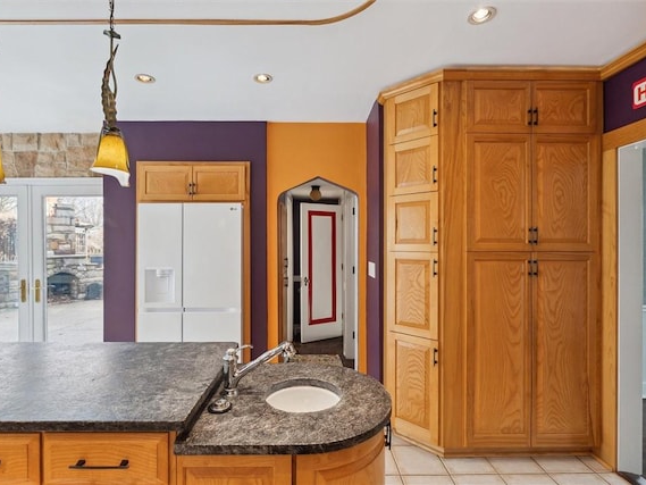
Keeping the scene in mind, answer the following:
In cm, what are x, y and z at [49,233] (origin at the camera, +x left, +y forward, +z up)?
(279, 355, 9)

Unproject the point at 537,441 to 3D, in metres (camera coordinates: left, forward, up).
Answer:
(-1.39, 2.38, -1.29)

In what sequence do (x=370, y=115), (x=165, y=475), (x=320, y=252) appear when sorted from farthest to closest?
(x=320, y=252)
(x=370, y=115)
(x=165, y=475)

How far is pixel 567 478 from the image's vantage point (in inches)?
87.6

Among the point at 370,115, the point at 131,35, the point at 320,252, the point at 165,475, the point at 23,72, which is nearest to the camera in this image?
the point at 165,475

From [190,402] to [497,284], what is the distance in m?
1.97

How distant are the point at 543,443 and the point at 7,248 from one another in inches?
193

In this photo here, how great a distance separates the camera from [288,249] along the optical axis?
4601 millimetres

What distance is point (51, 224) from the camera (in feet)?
11.6

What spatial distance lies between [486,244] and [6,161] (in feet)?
14.4

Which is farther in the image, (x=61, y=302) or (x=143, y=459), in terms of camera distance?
(x=61, y=302)

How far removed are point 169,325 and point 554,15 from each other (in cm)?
321

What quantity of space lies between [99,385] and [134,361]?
10.3 inches

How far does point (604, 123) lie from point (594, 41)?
0.56 meters

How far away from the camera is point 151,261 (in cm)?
290

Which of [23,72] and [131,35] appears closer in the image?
[131,35]

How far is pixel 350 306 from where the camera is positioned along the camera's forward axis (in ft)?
14.7

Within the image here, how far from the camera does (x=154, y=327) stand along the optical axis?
115 inches

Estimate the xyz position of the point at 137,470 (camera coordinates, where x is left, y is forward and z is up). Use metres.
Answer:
(0.59, 1.12, -0.73)

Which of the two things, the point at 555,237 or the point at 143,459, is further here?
the point at 555,237

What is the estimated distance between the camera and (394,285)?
8.56 feet

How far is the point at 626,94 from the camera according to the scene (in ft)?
7.31

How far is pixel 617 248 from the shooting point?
2.29 metres
